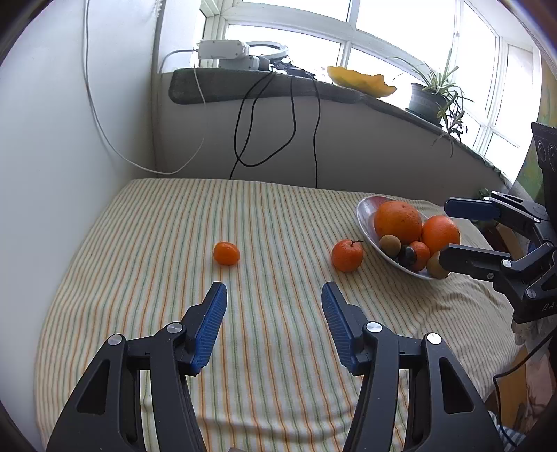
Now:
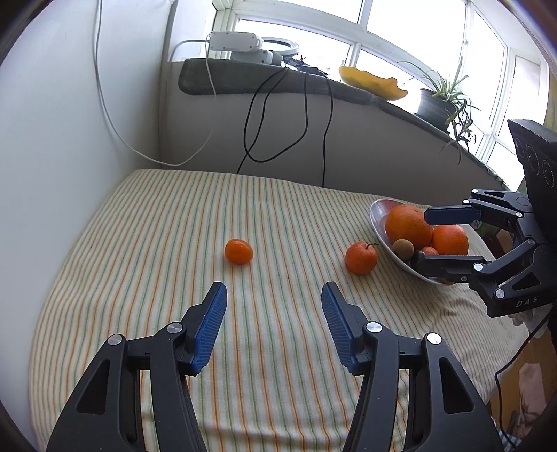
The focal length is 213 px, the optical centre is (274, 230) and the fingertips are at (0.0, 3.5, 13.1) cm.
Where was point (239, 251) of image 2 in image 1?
[226, 253]
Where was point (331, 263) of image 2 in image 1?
[317, 261]
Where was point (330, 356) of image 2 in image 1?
[313, 352]
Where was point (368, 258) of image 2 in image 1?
[353, 255]
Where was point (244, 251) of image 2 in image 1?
[231, 253]
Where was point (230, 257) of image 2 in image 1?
[219, 259]
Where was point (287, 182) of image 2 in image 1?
[276, 184]
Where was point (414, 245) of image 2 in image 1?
[402, 241]
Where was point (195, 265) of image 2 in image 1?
[187, 268]
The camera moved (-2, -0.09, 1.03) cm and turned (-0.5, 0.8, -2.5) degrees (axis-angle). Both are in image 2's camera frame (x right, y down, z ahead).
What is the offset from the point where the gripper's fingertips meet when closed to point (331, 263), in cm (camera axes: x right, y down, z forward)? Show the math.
Match in image 1: (317, 261)
Lens distortion: too large to triangulate
Depth by eye ≈ 23.9 cm
Right of the camera ≈ 6.6 cm
Down from the camera ≈ 3.8 cm
Offset = (right, down, depth) - fingertips = (6.6, 3.8, 23.9) - (0.0, 3.5, 13.1) = (6.6, 0.3, 10.8) cm
If I closed now, would that point be between the fingertips? no
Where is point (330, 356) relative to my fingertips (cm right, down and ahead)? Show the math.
Match in image 1: (313, 352)
Lens distortion: too large to triangulate
Depth by eye ≈ 15.3 cm
Right of the camera ≈ 4.7 cm
Down from the camera ≈ 10.8 cm
Offset = (right, down, depth) - fingertips = (4.7, 10.8, 15.3) - (0.0, 3.5, 13.1) = (4.7, 7.3, 2.2) cm
If I closed now, would that point be between the fingertips? no
